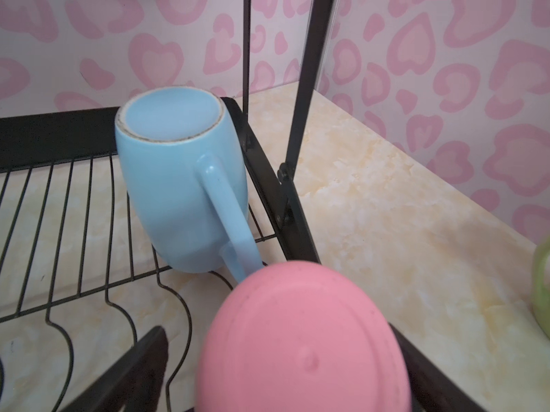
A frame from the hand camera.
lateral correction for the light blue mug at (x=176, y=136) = left
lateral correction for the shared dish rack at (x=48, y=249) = left
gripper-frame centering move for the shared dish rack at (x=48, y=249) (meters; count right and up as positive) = [-0.183, -0.026]
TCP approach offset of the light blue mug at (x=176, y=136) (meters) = 0.055
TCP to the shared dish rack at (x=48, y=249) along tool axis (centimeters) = 9.0
